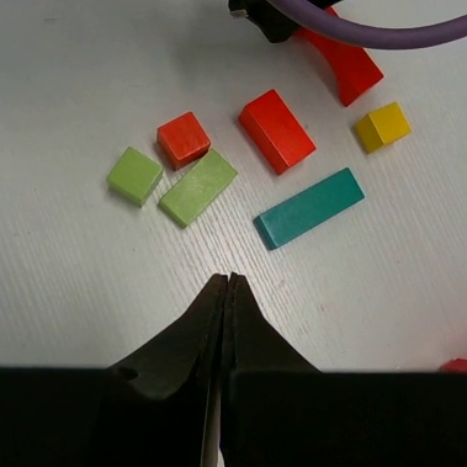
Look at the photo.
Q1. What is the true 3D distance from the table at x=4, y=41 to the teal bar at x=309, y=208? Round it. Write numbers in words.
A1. Twenty-three centimetres

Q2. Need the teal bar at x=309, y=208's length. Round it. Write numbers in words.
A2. Eight centimetres

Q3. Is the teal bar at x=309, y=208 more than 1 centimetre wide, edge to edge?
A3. Yes

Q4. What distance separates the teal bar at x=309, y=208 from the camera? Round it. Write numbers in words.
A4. Thirty-three centimetres

